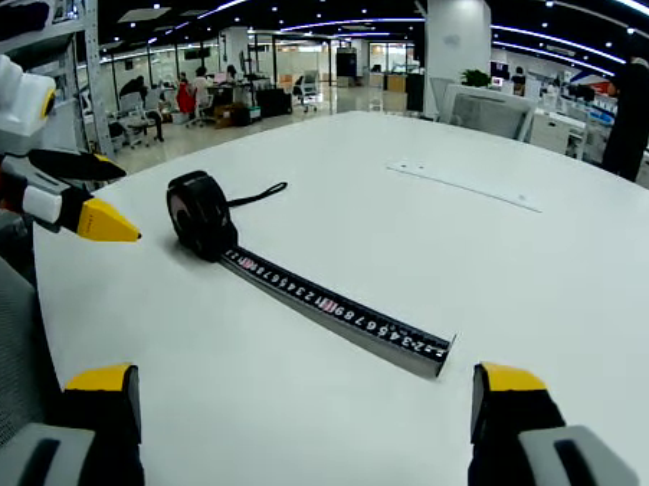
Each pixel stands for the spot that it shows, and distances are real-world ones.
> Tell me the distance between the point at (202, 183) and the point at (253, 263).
That's roughly 0.099m.
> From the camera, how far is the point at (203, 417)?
Looks like 0.165m.
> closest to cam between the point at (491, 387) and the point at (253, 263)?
The point at (491, 387), it seems.
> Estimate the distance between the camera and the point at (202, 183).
Estimated at 0.291m.
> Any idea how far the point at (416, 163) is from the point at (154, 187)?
Best guess: 0.513m.
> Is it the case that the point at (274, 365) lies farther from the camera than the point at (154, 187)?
No
